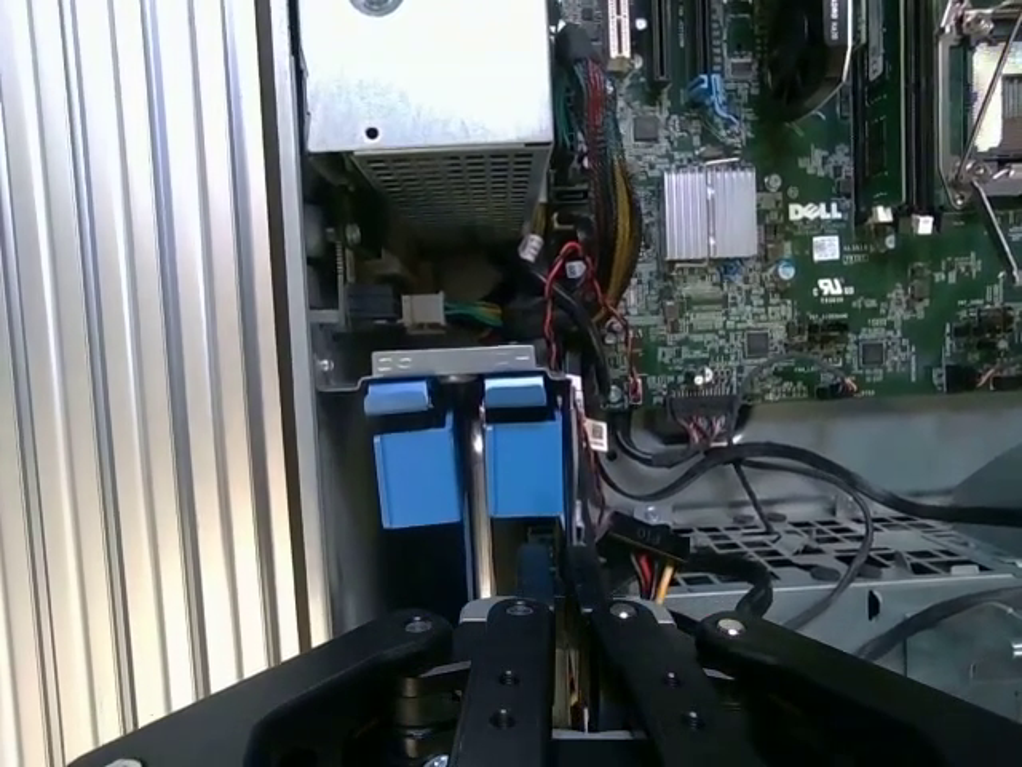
(1) Guess the length of the blue bracket near (522, 448). [centimeters]
Solution: 3.9 cm
(2) Quick check: the blue bracket near (522, 448) wider than 1 cm? (Y/N)
Solution: Y
(3) I need to know which is nearer the camera, the blue bracket near (522, 448) or the motherboard.
Solution: the blue bracket
